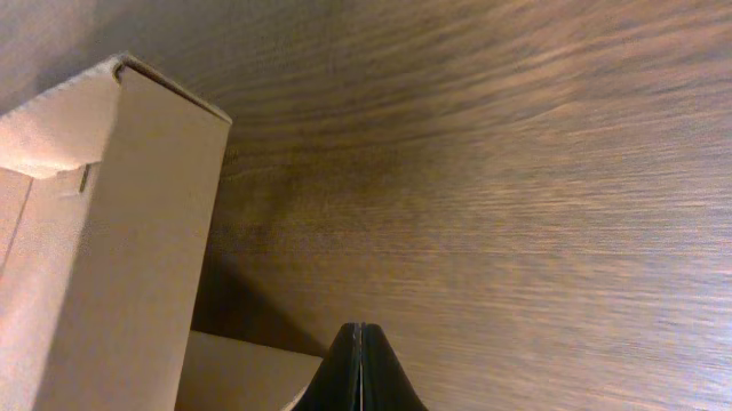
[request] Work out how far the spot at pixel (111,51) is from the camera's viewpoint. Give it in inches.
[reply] 9.0 inches
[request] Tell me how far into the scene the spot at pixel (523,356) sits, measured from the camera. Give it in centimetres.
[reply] 13.6 centimetres
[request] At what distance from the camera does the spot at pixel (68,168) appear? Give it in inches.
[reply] 7.8 inches
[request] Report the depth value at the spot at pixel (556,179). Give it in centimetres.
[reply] 11.7 centimetres
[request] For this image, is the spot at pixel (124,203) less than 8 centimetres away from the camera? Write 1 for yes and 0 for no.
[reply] 0
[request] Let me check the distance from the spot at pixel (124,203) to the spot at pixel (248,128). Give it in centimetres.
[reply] 8.4 centimetres
